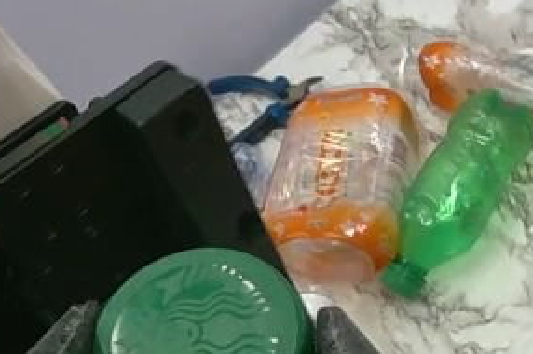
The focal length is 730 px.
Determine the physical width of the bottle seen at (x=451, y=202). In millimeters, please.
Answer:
59
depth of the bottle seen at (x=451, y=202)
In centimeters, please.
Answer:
51.4
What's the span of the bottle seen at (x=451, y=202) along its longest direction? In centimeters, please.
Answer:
15.6
